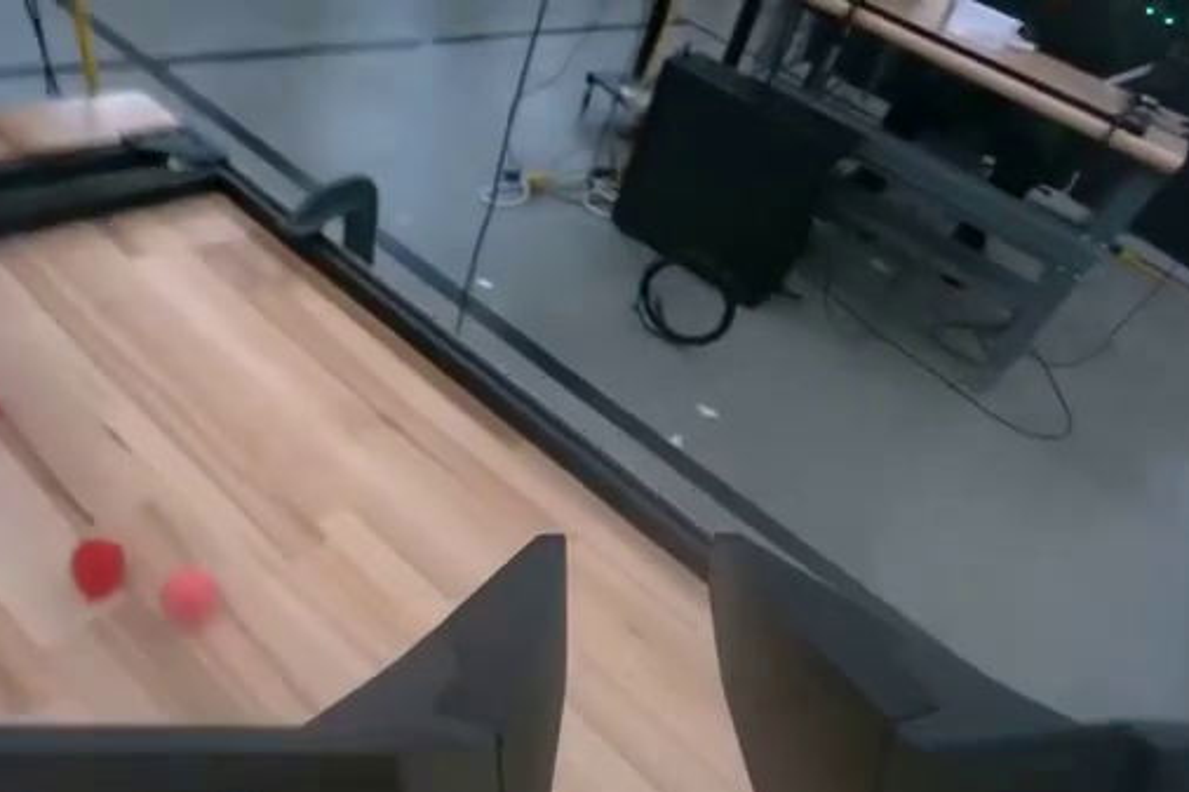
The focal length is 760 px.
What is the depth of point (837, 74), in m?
2.534
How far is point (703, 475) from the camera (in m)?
1.819
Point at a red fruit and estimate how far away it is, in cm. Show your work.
Position in the image: (99, 553)
Edge pixels: (97, 539), (97, 600)
Apparent span = 600 - 539 = 61 px
Real span ≈ 3.0 cm
Distance = focal length · real span / apparent span = 760 · 3.0 / 61 = 37.4 cm
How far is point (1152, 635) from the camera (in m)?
1.873
